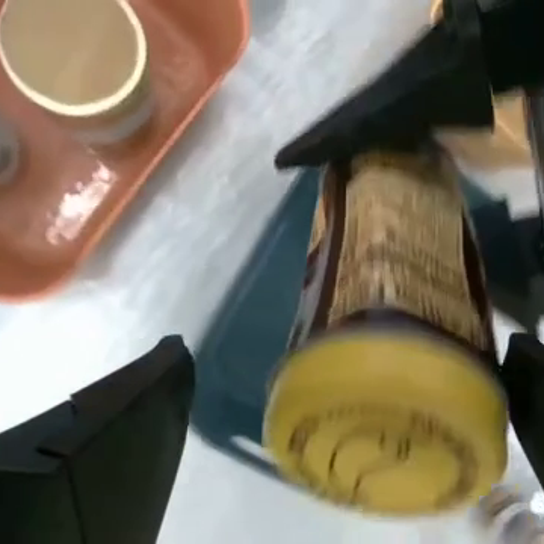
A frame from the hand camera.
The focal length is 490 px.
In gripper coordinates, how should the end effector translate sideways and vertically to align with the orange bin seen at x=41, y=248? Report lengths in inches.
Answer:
Left: 6.7 inches, down: 1.2 inches
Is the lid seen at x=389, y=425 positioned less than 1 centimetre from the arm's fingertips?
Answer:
Nope
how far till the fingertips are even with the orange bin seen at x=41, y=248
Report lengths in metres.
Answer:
~0.190 metres
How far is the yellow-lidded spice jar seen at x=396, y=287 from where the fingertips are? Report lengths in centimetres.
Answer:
~2.1 centimetres
